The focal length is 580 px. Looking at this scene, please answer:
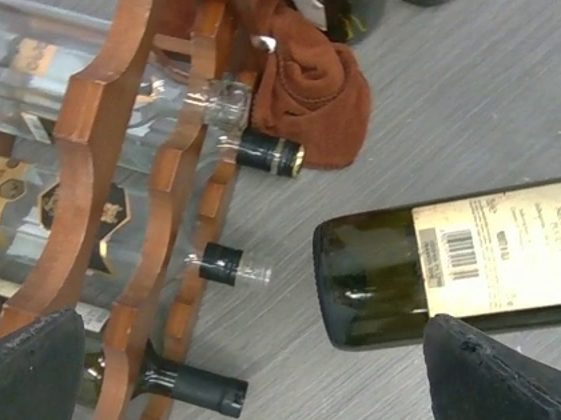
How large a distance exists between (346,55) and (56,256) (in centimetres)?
30.6

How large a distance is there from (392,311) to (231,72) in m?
0.241

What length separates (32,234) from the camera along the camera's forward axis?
41.4cm

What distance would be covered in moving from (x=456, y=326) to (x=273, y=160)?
32.6 centimetres

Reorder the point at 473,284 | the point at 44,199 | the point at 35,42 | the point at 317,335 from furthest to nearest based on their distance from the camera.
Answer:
1. the point at 317,335
2. the point at 44,199
3. the point at 35,42
4. the point at 473,284

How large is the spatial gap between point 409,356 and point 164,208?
232 mm

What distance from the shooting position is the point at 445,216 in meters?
0.281

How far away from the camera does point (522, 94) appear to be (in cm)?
47.0

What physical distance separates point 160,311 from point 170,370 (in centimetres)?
5.1

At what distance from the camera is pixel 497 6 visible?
0.483m

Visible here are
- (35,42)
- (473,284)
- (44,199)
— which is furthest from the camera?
(44,199)

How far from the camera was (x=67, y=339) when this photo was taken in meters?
0.133

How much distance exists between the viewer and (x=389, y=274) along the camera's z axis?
11.03 inches

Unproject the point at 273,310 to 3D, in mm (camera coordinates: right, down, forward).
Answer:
(-6, 83, 470)

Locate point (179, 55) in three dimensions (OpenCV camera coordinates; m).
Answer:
(-0.062, -0.095, 0.361)

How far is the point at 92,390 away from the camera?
33.8 centimetres

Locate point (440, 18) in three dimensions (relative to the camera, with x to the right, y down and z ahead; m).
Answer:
(0.130, -0.157, 0.487)

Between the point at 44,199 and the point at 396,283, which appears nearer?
the point at 396,283

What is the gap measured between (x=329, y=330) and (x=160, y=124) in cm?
16.6

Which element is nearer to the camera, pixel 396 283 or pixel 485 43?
pixel 396 283

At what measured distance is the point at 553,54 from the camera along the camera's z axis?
1.548 feet

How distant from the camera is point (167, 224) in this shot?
349 millimetres
